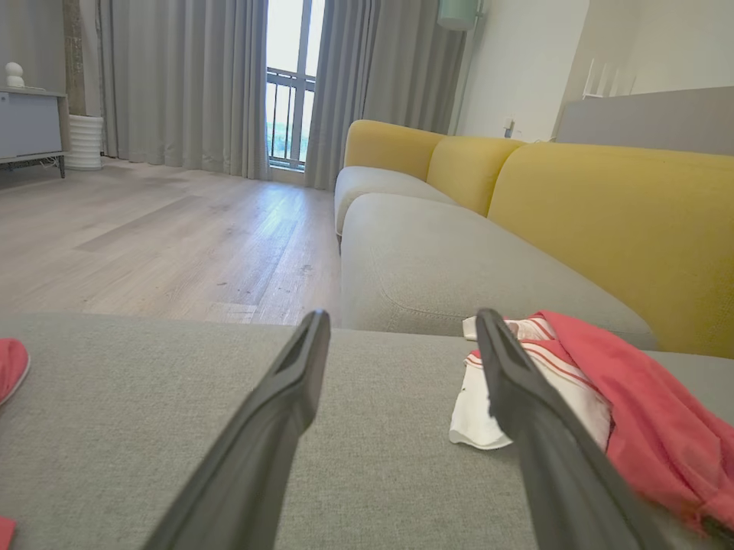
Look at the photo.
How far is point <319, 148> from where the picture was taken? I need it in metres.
approximately 3.461 metres
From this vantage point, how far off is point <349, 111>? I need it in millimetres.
approximately 3369 millimetres
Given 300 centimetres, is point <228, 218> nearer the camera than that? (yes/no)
yes
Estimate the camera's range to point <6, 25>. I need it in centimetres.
approximately 223.4 centimetres
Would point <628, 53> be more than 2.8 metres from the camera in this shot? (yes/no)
no
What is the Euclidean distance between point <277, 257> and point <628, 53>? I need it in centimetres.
approximately 183.1 centimetres
